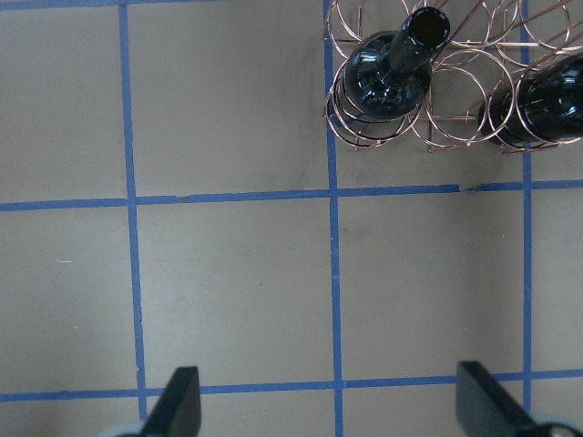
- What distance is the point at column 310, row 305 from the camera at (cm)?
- ~51.9 cm
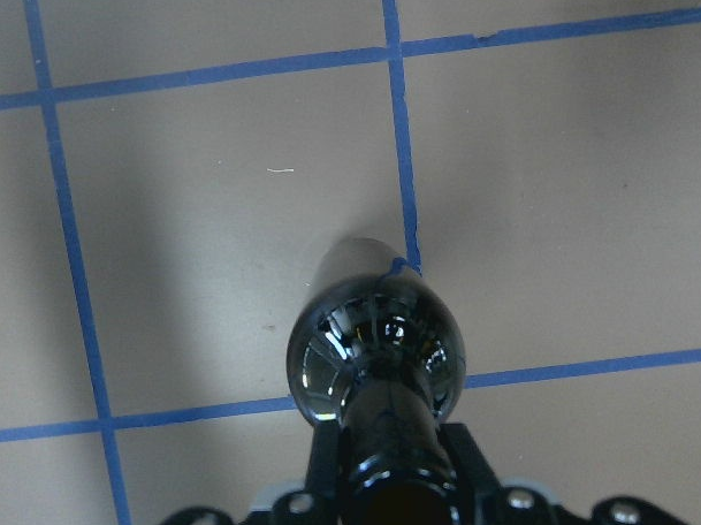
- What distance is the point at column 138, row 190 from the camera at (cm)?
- ~37.5 cm
